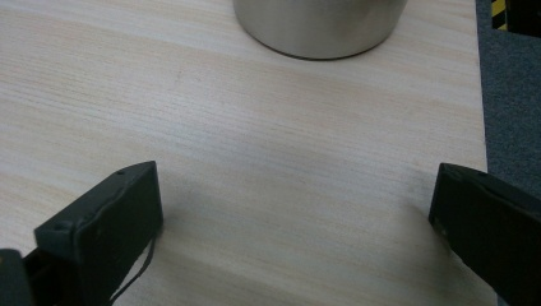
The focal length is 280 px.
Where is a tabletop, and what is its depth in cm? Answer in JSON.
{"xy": [255, 160], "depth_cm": 10.8}
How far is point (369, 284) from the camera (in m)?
0.09
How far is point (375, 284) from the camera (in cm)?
8.8
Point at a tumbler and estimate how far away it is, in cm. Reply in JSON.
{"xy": [318, 26], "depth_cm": 11.4}
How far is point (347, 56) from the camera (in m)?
0.13
